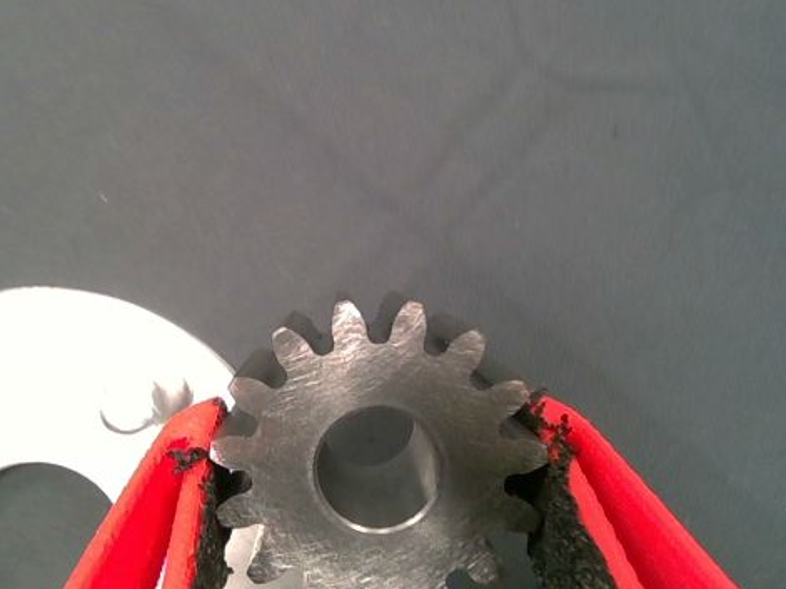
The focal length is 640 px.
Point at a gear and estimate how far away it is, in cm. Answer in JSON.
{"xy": [391, 494], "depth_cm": 8.3}
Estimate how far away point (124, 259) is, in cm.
18.0
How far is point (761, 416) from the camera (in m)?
0.163
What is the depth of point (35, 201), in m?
0.183
